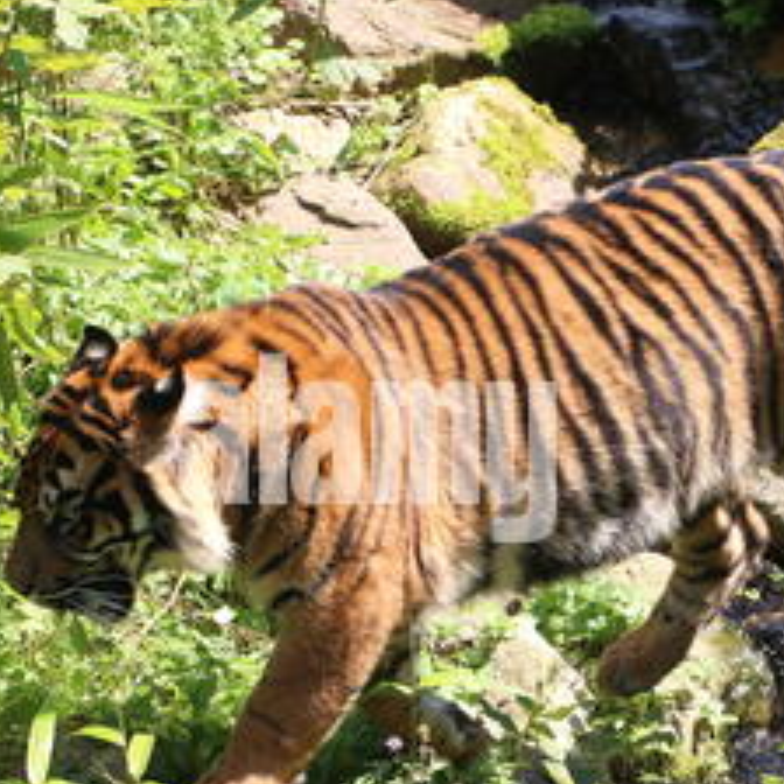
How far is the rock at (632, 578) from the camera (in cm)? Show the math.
Opposite edges: (600, 571), (653, 605)
True span ≈ 18.9 cm
Span in the image = sqrt((653 - 600)^2 + (605 - 571)^2) = 63 px
Focal length ≈ 2170 px
Distance = focal length * true span / span in the image = 2170 * 18.9 / 63 = 651.0 cm
